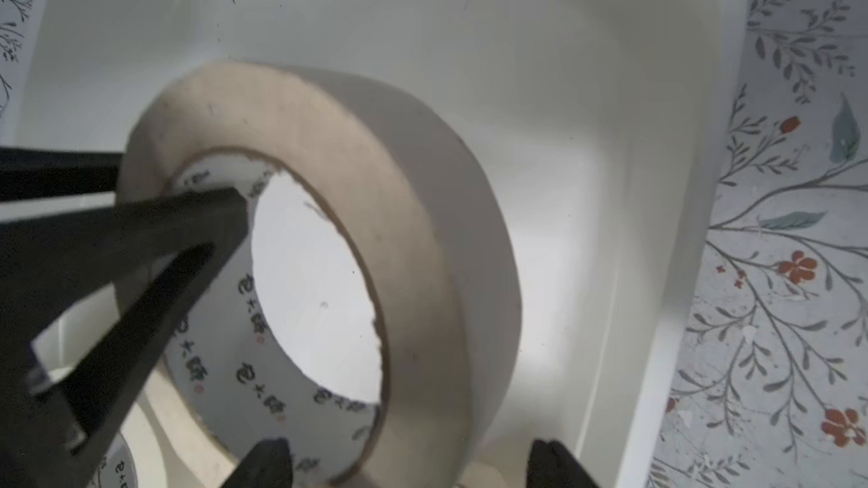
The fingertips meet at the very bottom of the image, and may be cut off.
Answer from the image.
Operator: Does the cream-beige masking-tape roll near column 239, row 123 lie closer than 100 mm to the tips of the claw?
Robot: Yes.
